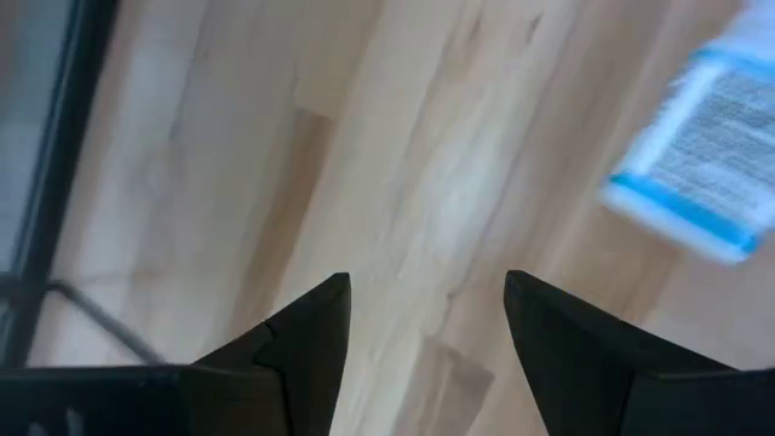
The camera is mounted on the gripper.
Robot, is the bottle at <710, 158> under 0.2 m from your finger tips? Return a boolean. True
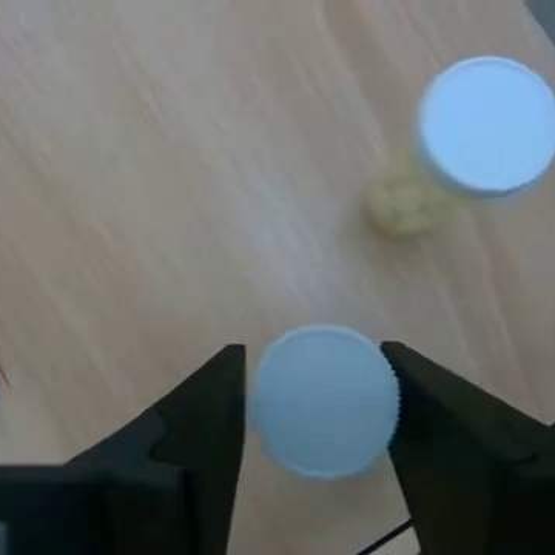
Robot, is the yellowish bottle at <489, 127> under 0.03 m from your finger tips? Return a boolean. False
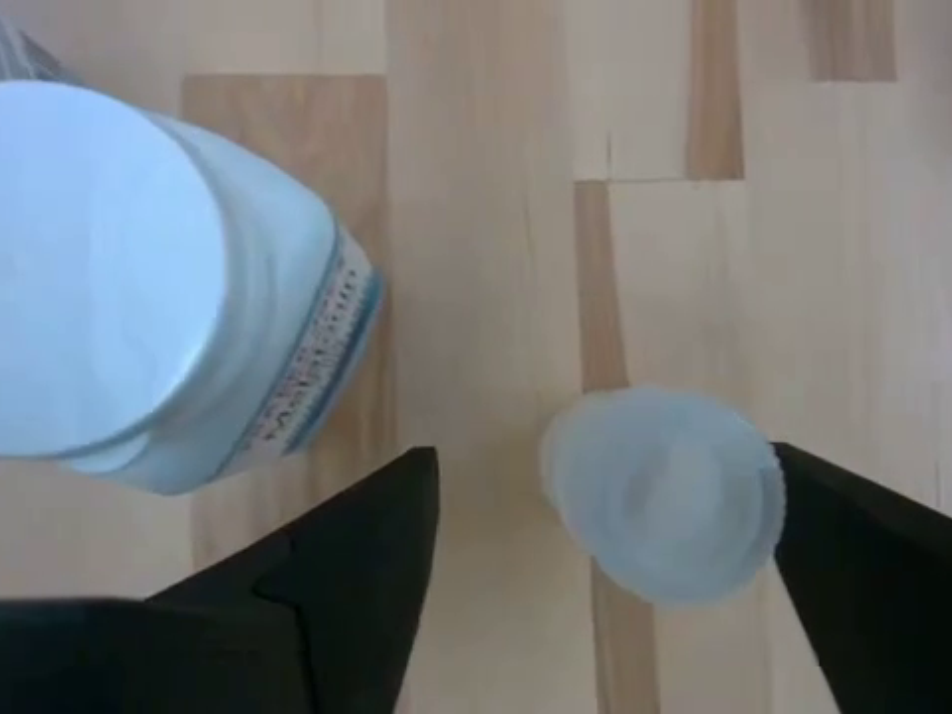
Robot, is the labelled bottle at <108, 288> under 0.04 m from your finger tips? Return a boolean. False
